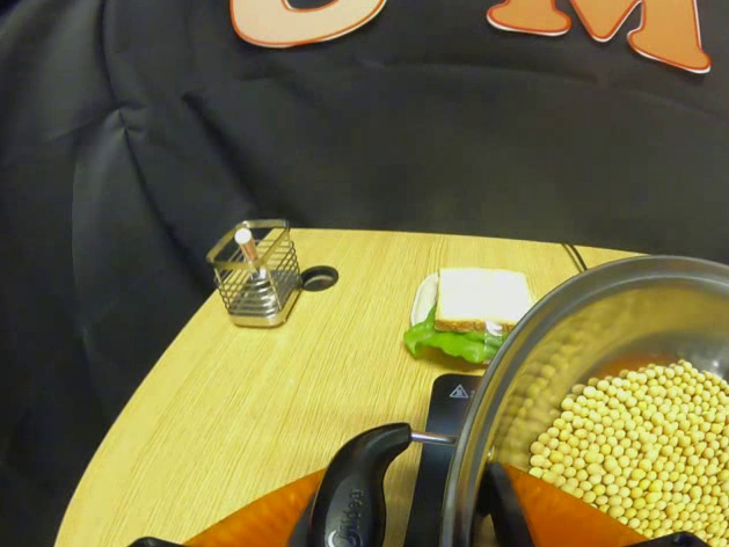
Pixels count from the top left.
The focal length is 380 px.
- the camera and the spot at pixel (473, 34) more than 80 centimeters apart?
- No
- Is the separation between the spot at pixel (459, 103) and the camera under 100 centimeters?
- Yes
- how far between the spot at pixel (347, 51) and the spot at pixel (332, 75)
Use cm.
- approx 5.1 centimeters
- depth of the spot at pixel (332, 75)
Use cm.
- The depth is 48.4 centimeters.
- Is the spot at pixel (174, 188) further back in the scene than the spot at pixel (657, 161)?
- Yes
